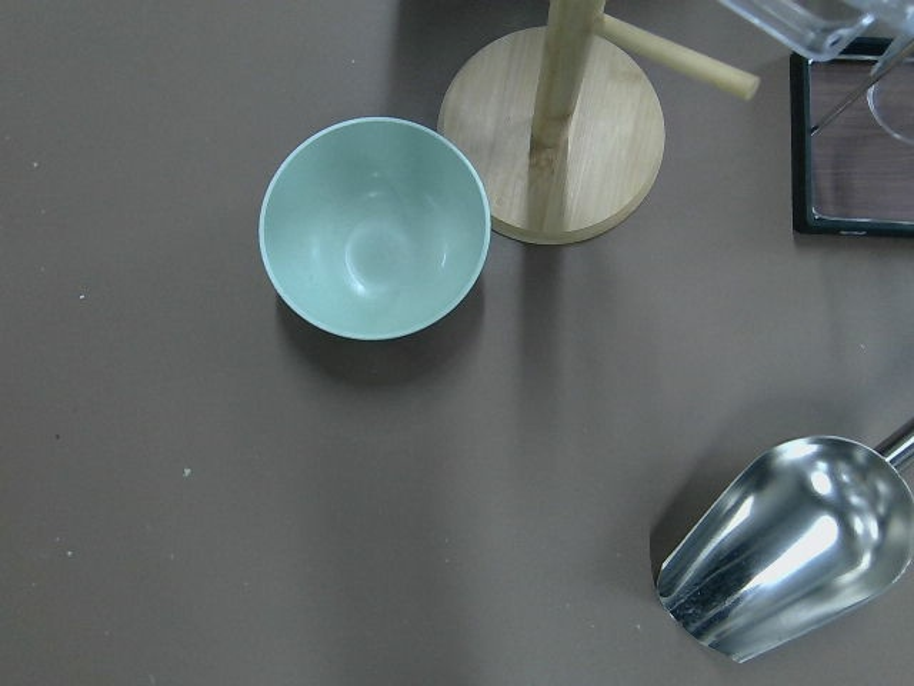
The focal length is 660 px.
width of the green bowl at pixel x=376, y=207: 13 cm
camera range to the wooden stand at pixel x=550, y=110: 39 cm
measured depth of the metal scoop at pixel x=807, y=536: 39 cm
